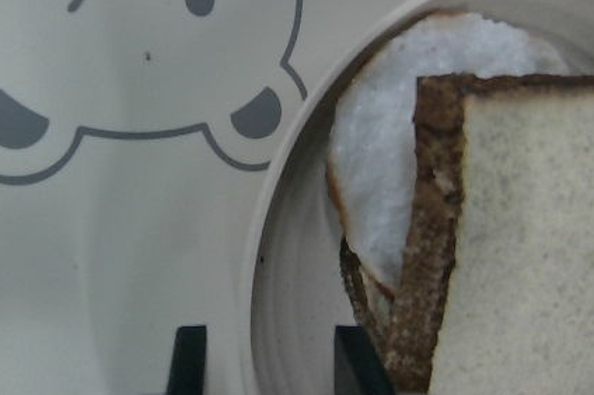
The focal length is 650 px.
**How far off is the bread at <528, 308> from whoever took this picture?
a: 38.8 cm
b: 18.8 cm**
b: 18.8 cm

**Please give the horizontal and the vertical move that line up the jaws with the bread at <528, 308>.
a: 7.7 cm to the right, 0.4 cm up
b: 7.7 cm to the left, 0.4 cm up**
a: 7.7 cm to the right, 0.4 cm up

